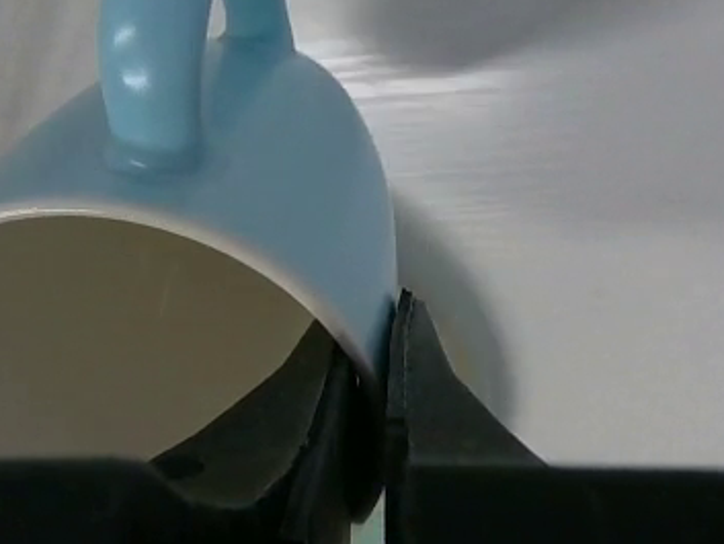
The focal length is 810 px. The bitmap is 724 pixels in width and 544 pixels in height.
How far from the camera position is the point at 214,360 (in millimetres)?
167

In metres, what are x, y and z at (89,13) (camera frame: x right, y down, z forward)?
(-0.098, -0.093, 0.287)

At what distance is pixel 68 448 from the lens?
15.5 centimetres

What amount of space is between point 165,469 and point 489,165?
210 millimetres

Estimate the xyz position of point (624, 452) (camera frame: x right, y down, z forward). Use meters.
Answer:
(0.105, 0.072, 0.320)

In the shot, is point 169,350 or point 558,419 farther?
point 558,419

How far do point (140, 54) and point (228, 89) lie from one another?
0.037m

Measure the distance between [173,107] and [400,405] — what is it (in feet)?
0.155

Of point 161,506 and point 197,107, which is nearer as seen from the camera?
point 161,506

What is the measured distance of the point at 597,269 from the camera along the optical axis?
0.278 metres

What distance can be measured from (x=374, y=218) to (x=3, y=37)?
22.8cm

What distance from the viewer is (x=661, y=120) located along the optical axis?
0.241 m

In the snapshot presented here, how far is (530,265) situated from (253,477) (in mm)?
225

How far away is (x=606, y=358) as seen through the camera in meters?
0.298

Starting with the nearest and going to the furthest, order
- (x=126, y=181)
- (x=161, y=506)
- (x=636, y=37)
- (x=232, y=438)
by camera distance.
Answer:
(x=161, y=506)
(x=232, y=438)
(x=126, y=181)
(x=636, y=37)

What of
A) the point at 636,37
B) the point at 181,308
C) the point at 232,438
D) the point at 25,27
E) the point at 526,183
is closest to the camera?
the point at 232,438

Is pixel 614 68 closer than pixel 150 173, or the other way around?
pixel 150 173

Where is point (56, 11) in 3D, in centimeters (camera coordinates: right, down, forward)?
(-11.1, -9.5, 29.1)

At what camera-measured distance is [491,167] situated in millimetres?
269

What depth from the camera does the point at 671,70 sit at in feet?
0.761

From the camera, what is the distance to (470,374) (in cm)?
32.3

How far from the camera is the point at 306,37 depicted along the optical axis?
0.264m

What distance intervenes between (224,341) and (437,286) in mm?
147
